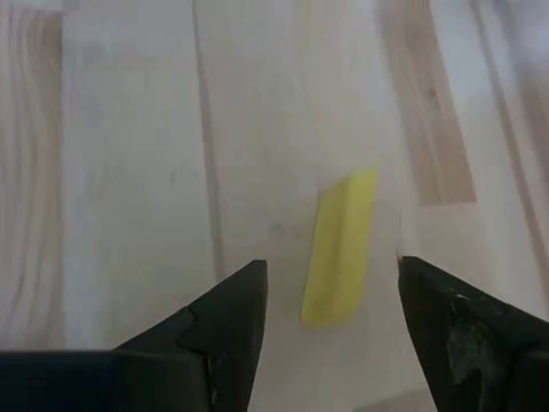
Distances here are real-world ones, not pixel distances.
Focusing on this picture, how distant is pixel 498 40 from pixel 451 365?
0.228 metres

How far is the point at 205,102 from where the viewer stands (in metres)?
0.141

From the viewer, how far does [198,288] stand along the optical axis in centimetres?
12.3

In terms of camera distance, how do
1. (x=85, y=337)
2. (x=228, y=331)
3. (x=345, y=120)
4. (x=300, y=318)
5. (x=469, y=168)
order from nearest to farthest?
1. (x=228, y=331)
2. (x=85, y=337)
3. (x=300, y=318)
4. (x=345, y=120)
5. (x=469, y=168)

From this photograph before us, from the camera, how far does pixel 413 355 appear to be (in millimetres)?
145

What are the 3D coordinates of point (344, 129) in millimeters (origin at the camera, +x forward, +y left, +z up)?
(161, -31, 33)

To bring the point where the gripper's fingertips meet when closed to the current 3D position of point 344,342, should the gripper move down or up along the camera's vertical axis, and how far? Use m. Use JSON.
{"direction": "down", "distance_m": 0.031}

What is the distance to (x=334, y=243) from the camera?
144 mm

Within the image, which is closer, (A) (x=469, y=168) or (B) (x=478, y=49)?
(A) (x=469, y=168)

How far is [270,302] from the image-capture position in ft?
0.427

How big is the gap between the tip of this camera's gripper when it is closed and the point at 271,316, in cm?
3.4

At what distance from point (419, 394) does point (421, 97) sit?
138 millimetres

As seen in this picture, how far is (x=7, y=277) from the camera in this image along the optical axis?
0.107 meters

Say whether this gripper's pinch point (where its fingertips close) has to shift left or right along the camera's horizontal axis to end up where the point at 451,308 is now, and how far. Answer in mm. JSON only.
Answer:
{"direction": "right", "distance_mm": 18}

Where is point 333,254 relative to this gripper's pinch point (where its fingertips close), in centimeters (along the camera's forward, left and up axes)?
(3.5, -0.4, 0.1)

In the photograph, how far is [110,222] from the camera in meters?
0.119

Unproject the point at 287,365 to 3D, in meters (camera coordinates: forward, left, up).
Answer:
(0.127, -0.005, -0.055)

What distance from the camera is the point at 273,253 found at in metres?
0.135

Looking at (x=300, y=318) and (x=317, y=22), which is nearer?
(x=300, y=318)

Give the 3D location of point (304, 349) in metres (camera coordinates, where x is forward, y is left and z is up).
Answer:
(0.130, -0.011, -0.051)

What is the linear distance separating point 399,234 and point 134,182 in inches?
4.21

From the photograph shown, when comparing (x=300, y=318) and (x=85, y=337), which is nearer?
(x=85, y=337)

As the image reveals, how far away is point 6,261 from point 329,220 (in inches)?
4.10

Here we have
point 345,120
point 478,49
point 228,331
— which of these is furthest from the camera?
point 478,49

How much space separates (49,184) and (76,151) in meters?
0.013

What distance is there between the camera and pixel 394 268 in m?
0.151

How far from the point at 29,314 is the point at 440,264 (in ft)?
0.499
